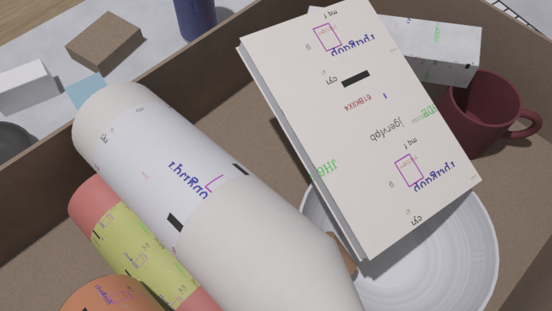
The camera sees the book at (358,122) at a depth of 38.5 cm.
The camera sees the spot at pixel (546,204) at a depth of 48.1 cm.
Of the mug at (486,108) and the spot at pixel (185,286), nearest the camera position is the spot at pixel (185,286).
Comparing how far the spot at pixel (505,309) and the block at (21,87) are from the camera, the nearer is the spot at pixel (505,309).
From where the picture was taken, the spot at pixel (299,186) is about 48.2 cm away.
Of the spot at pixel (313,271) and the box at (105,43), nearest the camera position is the spot at pixel (313,271).
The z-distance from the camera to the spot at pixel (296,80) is 37.8 cm.
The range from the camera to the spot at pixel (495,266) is 38.3 cm.
